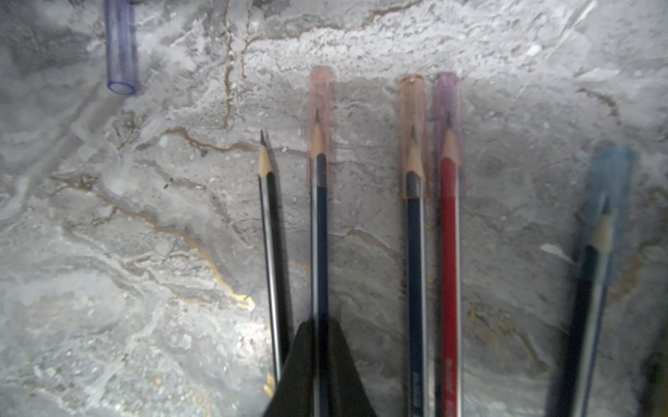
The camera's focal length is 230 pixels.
Prompt: At what distance from the camera does the dark blue pencil at (319,235) appear, in meters?
Response: Around 0.095 meters.

Prompt: If I drew a straight line from the black pencil at (270,223) to the pink cover at (319,108), how long would it be, in meters?
Response: Around 0.051 meters.

Prompt: How far would I have to move to get from the dark blue pencil at (319,235) to the surface at (336,106) in a straight line, in meters?
Response: Around 0.052 meters.

Prompt: Depth of the black pencil at (270,223) from the viewer, in meters?
Response: Around 0.098 meters.

